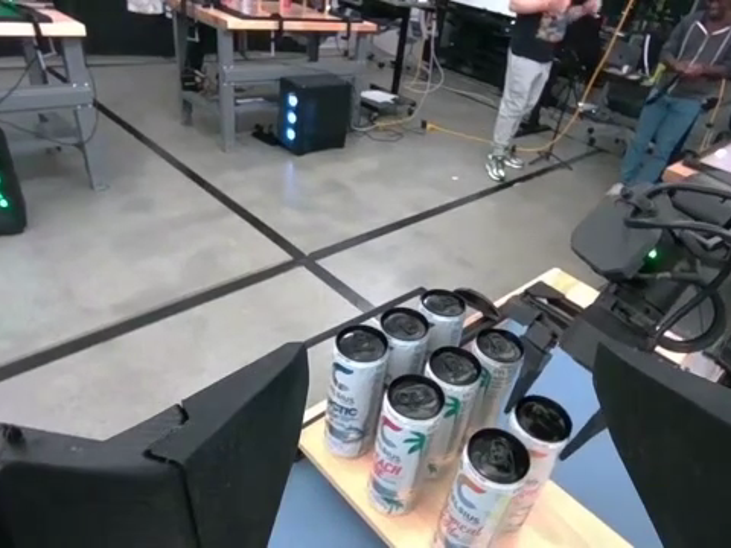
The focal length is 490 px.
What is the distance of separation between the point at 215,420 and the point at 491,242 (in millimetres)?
2723

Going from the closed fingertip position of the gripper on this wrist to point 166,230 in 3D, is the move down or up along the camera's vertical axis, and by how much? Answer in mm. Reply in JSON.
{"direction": "up", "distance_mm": 236}

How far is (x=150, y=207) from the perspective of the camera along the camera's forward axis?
8.931 feet

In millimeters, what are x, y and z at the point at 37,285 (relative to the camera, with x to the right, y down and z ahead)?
(-1333, 47, 2114)

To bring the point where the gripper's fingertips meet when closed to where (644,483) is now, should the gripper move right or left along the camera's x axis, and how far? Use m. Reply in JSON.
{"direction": "right", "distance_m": 0.031}

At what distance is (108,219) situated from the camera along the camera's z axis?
258.8 centimetres

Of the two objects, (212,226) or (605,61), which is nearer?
(212,226)

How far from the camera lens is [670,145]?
118.27 inches

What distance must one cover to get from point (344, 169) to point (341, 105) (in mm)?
456

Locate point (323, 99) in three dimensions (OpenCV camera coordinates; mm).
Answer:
(-268, -1146, 3280)

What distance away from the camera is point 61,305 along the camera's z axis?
2026mm

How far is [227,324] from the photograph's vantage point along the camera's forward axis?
1992 mm

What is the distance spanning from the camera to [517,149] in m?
3.946

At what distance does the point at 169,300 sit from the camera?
2095 mm

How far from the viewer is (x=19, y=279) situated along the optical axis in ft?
7.034

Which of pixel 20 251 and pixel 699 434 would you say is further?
pixel 20 251

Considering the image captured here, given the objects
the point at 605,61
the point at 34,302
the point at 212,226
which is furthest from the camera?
the point at 605,61

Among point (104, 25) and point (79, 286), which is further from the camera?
point (104, 25)

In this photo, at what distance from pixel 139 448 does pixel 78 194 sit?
3149 millimetres

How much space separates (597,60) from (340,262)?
9.302 ft

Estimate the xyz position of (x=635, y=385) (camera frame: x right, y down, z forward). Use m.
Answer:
(0.050, 0.021, 0.086)

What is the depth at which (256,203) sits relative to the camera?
285.3cm

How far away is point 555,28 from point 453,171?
108.7 centimetres

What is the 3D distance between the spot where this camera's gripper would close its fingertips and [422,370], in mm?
420

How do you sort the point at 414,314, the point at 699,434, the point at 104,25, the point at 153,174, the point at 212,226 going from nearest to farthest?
the point at 699,434 → the point at 414,314 → the point at 212,226 → the point at 153,174 → the point at 104,25

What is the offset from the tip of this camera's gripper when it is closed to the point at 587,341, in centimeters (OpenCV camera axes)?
(15.8, 3.4, 27.1)

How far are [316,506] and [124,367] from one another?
4.724ft
